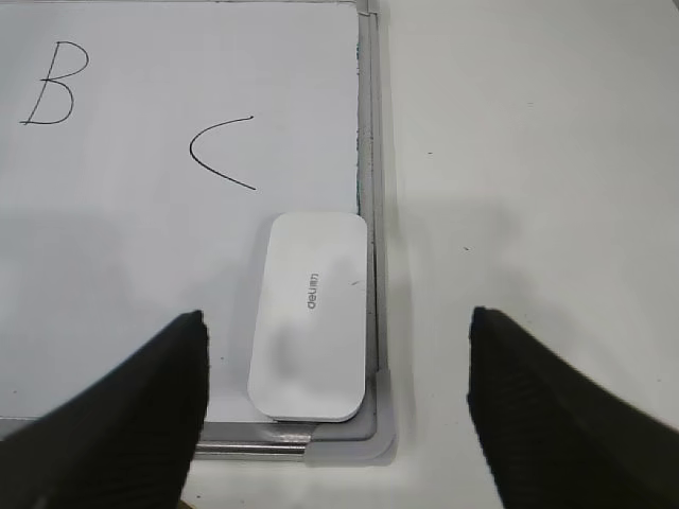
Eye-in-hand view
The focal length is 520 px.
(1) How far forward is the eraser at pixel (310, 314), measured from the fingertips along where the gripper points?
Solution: 14.9cm
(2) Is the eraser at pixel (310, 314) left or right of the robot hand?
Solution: left
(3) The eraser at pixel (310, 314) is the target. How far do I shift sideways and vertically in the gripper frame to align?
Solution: left: 1.3cm, down: 8.9cm
